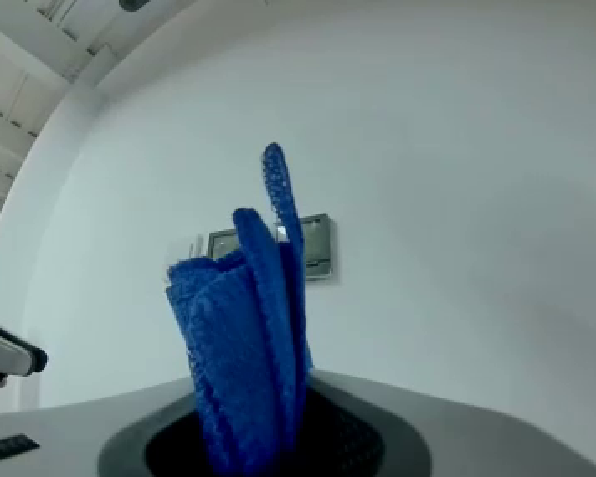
From the lens, the cloth @ 245,342 is about 7.1 cm away.
From the lens, point 506,149 is about 27.1 cm away.
From the lens, point 245,300 is about 7.6 cm away.
